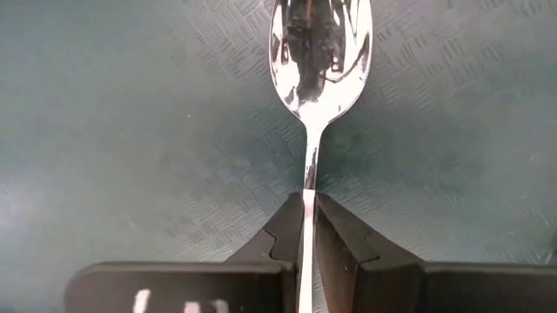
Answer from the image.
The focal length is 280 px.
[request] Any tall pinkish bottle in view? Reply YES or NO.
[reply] NO
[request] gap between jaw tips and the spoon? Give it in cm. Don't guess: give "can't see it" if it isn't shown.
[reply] 5.6
